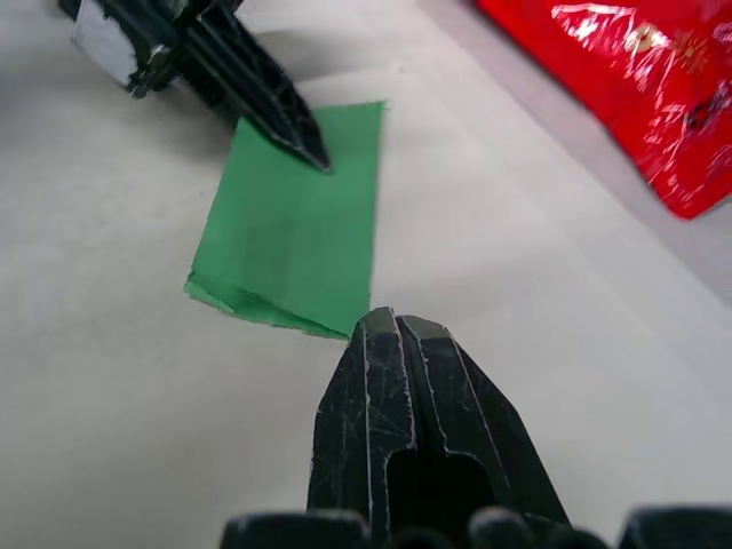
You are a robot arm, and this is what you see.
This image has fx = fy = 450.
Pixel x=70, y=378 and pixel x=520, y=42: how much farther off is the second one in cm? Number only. 11.7
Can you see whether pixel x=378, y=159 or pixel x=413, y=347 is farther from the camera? pixel x=378, y=159
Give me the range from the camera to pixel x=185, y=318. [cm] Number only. 14.7
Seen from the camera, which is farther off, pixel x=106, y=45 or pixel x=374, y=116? pixel x=374, y=116
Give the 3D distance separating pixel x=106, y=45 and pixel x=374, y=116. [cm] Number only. 11.1
